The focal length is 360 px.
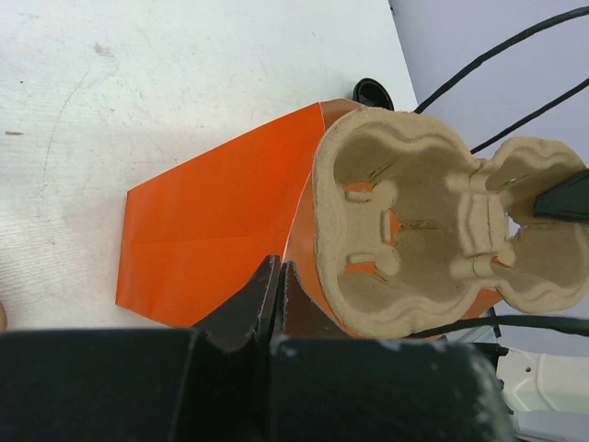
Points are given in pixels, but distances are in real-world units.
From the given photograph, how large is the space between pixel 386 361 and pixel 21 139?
0.39 metres

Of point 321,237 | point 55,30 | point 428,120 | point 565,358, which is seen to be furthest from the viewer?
point 565,358

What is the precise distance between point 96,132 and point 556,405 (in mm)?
580

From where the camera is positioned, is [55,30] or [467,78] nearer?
[55,30]

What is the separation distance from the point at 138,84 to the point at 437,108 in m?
0.66

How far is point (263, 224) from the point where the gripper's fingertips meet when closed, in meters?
0.03

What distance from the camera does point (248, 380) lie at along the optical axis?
2.11 inches

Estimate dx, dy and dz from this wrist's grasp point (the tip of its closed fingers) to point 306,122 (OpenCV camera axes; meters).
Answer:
(0.011, -0.064, 0.015)

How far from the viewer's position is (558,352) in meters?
0.70

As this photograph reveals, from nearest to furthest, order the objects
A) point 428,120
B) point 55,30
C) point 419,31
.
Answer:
1. point 428,120
2. point 55,30
3. point 419,31

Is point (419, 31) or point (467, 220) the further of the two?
point (419, 31)

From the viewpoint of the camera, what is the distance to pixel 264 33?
20.86 inches

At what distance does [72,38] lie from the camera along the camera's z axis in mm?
360

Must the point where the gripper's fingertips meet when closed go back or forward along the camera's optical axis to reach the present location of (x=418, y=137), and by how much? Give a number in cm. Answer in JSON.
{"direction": "forward", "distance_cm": 2.4}

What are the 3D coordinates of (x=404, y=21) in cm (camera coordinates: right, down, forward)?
(26.2, -47.6, 83.9)

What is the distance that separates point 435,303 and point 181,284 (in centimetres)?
14.6

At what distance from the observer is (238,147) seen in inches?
7.89

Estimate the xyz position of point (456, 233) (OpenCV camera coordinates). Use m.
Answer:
(0.087, 0.004, 0.190)

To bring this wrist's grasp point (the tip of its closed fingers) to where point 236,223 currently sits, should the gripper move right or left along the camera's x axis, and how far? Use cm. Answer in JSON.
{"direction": "left", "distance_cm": 2.3}

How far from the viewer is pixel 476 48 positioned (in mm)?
730

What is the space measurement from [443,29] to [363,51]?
23.2 cm

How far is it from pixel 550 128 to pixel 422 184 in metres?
0.62

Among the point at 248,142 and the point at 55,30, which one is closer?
the point at 248,142

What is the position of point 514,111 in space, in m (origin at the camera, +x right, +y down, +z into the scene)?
(0.430, -0.219, 0.693)

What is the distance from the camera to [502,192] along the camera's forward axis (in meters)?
0.24

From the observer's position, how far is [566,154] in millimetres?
228

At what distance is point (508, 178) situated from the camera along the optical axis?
22.4 centimetres
